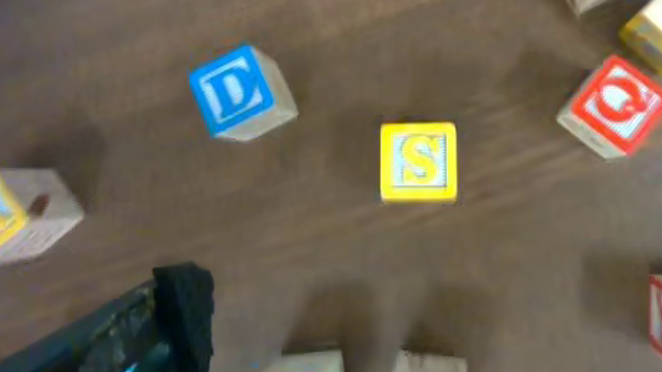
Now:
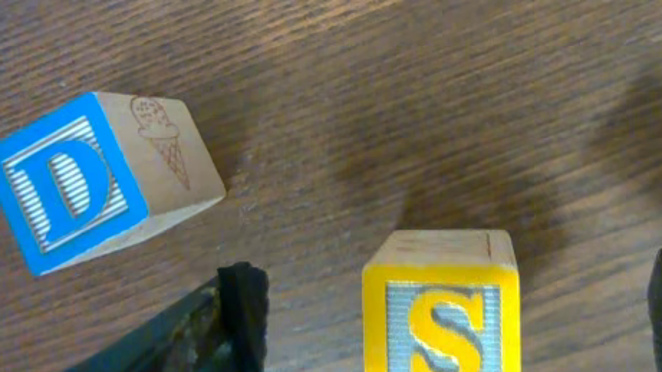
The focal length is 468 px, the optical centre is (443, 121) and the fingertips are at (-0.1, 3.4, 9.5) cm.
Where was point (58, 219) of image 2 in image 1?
[225, 107]
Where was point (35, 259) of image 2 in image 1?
[213, 126]
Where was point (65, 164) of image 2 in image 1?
[231, 80]
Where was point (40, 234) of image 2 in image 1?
[216, 114]
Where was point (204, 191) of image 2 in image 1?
[291, 107]
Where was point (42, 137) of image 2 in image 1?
[221, 66]
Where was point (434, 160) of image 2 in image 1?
[414, 95]
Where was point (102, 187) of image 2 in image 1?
[250, 91]
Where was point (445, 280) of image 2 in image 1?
[420, 131]
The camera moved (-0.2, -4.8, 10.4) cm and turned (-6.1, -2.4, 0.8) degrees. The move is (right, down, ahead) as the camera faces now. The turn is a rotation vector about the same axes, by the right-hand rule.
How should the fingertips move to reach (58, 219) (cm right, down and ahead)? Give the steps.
Match in image 1: (225, 107)
Lens distortion: small
Corrected for the turn = (225, 107) rotated by (6.1, 2.4, -0.8) degrees = (246, 60)
Parallax in x = 246 − 58 = 188 px
Pixels from centre = 246 − 443 = -197 px
Depth = (focal length × move right − pixels from centre × move ahead) / parallax = (468 × (-0.2) − (-197) × 10.4) / 188 = (-93.6 − (-2048.8)) / 188 = 1955.2 / 188 = 10.4 cm
Right of the camera = (x − centre x) × depth / focal length = (58 − 443) × 10.4 / 468 = -8.6 cm
Down from the camera = (y − centre y) × depth / focal length = (219 − 121) × 10.4 / 468 = 2.2 cm
From the fingertips = (right, down, depth) − fingertips = (-8.6, 2.2, 10.4) − (-0.1, 3.4, 9.5) = (-8.5, -1.2, 0.9) cm
Between the fingers? no
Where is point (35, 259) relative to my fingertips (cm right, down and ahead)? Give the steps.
Match in image 1: (213, 126)
Lens distortion: small
Corrected for the turn = (213, 126) rotated by (6.1, 2.4, -0.8) degrees = (236, 79)
Parallax in x = 236 − 35 = 201 px
Pixels from centre = 236 − 443 = -207 px
Depth = (focal length × move right − pixels from centre × move ahead) / parallax = (468 × (-0.2) − (-207) × 10.4) / 201 = (-93.6 − (-2152.8)) / 201 = 2059.2 / 201 = 10.2 cm
Right of the camera = (x − centre x) × depth / focal length = (35 − 443) × 10.2 / 468 = -8.9 cm
Down from the camera = (y − centre y) × depth / focal length = (259 − 121) × 10.2 / 468 = 3.0 cm
From the fingertips = (right, down, depth) − fingertips = (-8.9, 3.0, 10.2) − (-0.1, 3.4, 9.5) = (-8.8, -0.4, 0.7) cm
Between the fingers? no
